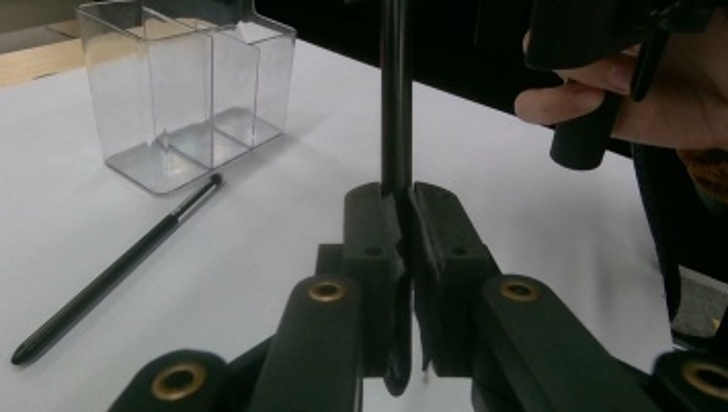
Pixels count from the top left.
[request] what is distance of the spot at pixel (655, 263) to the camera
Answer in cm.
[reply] 33.0 centimeters.
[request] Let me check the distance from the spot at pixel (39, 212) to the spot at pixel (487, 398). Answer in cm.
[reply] 26.6 centimeters.
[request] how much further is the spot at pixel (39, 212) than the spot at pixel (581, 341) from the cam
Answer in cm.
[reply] 18.6 centimeters.
